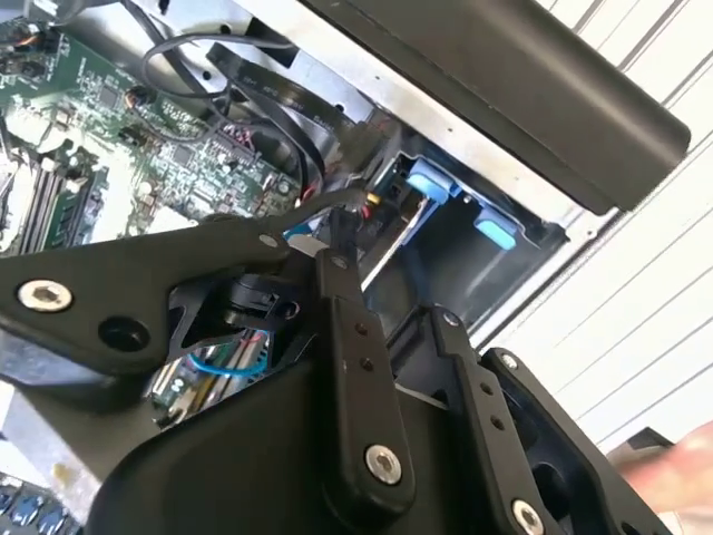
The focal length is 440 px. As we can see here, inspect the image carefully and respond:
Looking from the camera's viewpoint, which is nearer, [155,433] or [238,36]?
[155,433]

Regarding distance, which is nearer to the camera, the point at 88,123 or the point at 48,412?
the point at 48,412

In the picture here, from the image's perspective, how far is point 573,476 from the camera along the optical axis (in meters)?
0.090

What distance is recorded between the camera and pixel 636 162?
0.458 feet

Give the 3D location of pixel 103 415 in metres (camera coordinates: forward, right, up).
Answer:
(0.067, -0.038, -0.023)

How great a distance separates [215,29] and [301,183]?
123 mm

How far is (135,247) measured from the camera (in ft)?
0.279

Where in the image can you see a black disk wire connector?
(373, 203)

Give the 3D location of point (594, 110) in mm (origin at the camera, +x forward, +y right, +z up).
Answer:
(136, 74, 48)

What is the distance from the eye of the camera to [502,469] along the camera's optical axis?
74 millimetres

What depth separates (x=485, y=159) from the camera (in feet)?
0.476

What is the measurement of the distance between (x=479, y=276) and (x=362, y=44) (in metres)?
0.122

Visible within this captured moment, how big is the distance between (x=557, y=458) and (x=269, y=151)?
267 mm

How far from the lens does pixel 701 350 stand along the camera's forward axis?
0.360 meters

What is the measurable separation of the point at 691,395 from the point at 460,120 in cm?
39.8

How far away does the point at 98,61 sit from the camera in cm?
29.0

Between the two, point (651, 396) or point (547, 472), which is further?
point (651, 396)

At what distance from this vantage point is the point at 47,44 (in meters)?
0.287
